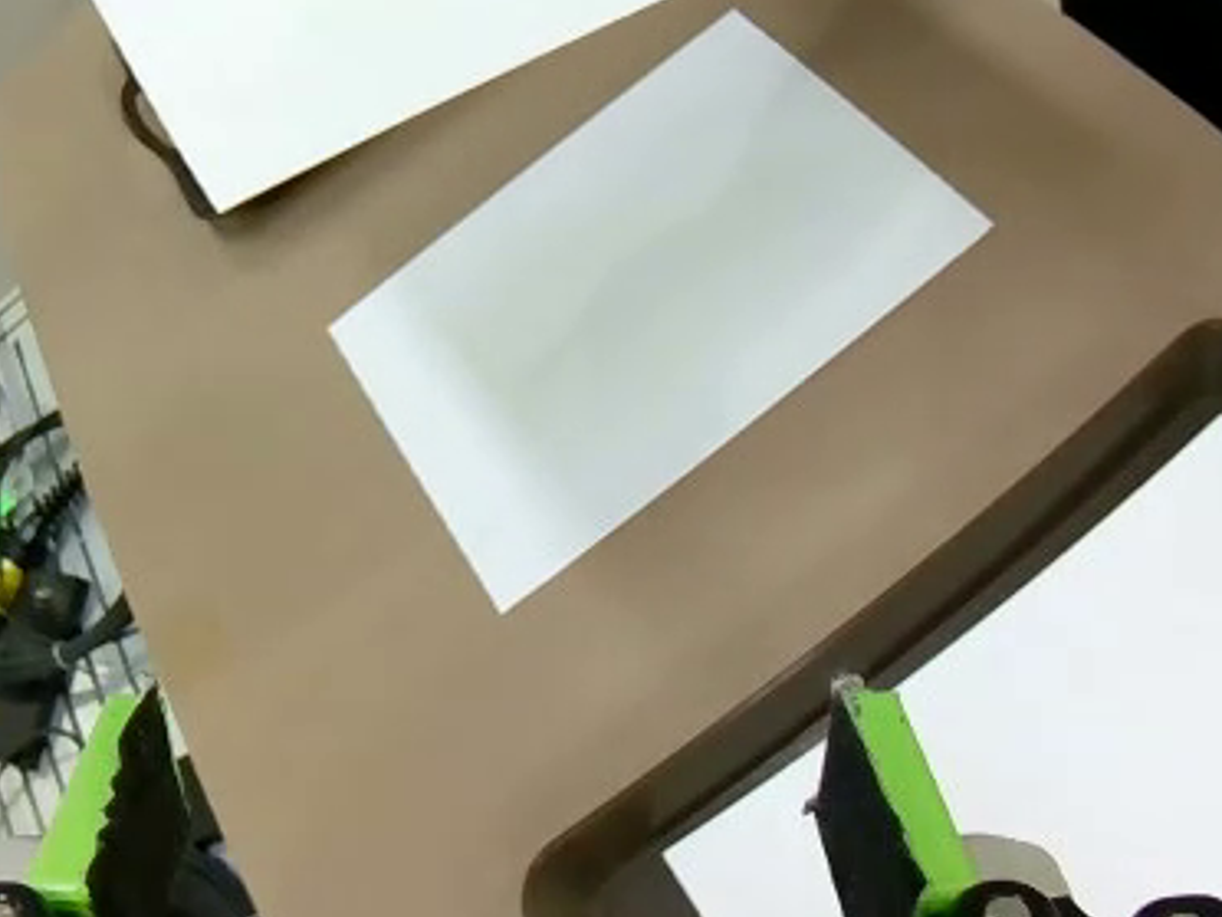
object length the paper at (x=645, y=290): 295 mm.
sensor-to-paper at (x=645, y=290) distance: 590 mm.
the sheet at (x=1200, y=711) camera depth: 388 mm.
